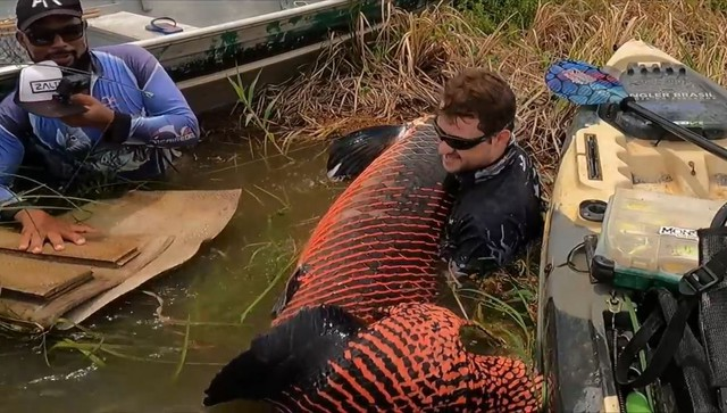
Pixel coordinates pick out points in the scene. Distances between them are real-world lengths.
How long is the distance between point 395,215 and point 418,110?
2347 millimetres

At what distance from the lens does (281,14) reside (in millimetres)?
5539

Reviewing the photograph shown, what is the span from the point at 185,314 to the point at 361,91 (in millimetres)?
2539

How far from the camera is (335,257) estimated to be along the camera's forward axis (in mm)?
3365

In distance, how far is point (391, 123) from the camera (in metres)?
5.69

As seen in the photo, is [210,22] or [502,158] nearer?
[502,158]

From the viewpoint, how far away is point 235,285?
160 inches

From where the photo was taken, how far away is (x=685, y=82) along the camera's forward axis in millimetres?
4121

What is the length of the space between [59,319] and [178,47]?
6.74ft

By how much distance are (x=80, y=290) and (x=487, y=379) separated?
1866mm

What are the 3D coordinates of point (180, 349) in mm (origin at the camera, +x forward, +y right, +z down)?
(3604, -746, 582)

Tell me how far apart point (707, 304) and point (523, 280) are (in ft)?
4.84

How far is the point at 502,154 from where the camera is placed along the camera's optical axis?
3896mm

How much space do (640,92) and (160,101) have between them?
7.81 feet

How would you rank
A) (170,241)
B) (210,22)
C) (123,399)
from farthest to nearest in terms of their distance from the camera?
1. (210,22)
2. (170,241)
3. (123,399)

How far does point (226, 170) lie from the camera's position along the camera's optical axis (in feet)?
17.1

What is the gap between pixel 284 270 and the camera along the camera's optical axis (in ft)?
13.4

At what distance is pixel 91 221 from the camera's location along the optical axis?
428 cm

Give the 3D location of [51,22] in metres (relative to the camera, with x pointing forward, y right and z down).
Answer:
(4.19, -1.47, -0.87)

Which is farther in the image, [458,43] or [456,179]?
[458,43]

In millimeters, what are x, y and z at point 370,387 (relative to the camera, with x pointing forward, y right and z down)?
(2594, 22, 529)

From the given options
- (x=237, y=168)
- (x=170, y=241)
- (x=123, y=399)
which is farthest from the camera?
(x=237, y=168)

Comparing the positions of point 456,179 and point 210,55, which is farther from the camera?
point 210,55
